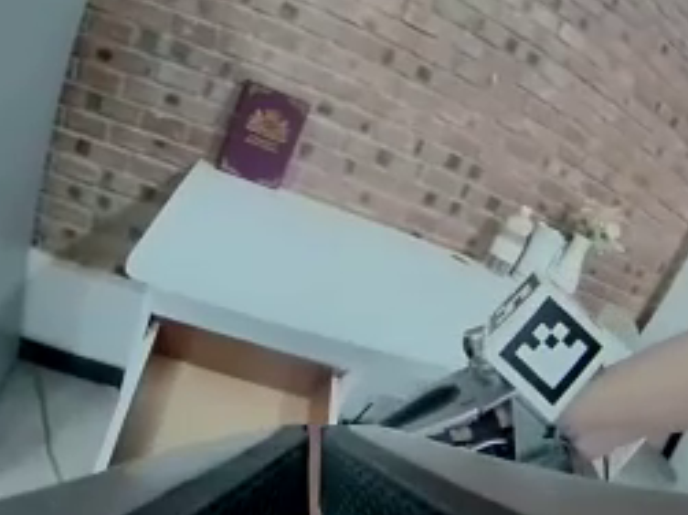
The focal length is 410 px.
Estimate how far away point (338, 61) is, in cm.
94.5
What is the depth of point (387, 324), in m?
0.596
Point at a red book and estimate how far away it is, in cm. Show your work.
Location: (261, 138)
Endpoints: (228, 123), (295, 146)
Size in pixels = sqrt((295 - 228)^2 + (146 - 123)^2) = 71 px
Real size: about 16.4 cm
Distance from the camera = focal length * real size / size in pixels = 410 * 16.4 / 71 = 94.7 cm
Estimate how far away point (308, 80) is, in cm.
95.3
